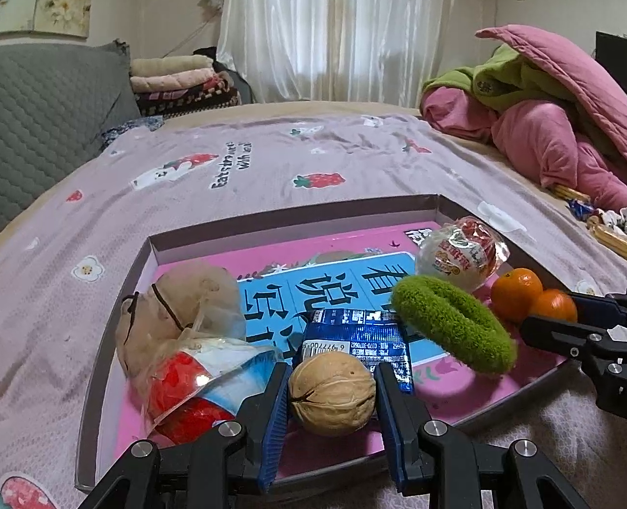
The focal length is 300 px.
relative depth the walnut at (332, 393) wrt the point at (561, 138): -33 cm
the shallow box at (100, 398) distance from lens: 12 cm
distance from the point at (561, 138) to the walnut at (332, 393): 66 cm
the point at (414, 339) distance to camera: 17 cm
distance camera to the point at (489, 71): 65 cm
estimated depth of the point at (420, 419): 8 cm
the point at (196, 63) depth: 144 cm
